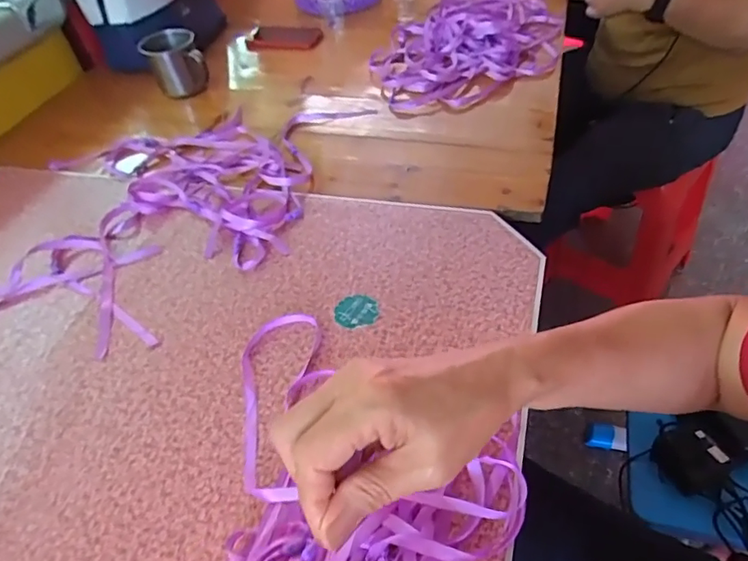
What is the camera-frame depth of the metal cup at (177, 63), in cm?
85.7
